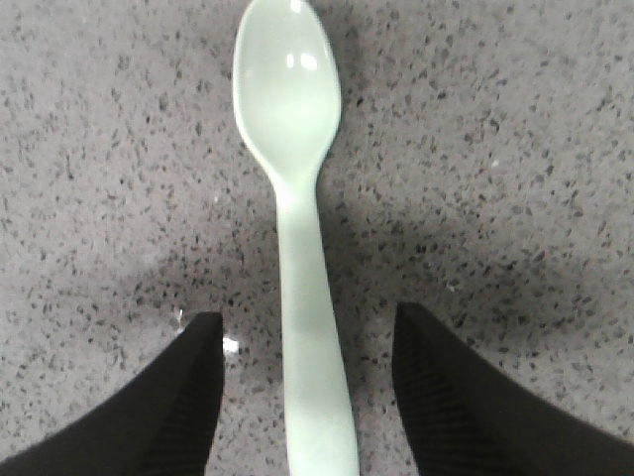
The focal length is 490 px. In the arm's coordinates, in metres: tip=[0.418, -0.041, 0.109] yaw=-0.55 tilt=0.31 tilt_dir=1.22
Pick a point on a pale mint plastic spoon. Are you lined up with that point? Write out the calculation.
Pale mint plastic spoon: at (287, 96)
Going straight down, the gripper lands at: (311, 310)
Error right in the picture ≈ -0.008 m
Error up in the picture ≈ 0.065 m
Picture right, in the arm's axes = (cos(yaw), sin(yaw)) = (cos(-0.55), sin(-0.55)) = (0.853, -0.523)
Picture up, in the arm's axes = (-sin(yaw), cos(yaw)) = (0.523, 0.853)
Move = error right × picture right + error up × picture up = -0.008 × (0.853, -0.523) + 0.065 × (0.523, 0.853) = (0.027, 0.060) m
New position = tip + move = (0.418, -0.041) + (0.027, 0.060) = (0.445, 0.019) m
Distance to move = √(0.027² + 0.060²) = 0.066 m
Lined up (within 0.02 m)? 0.066 ≥ 0.02, so no
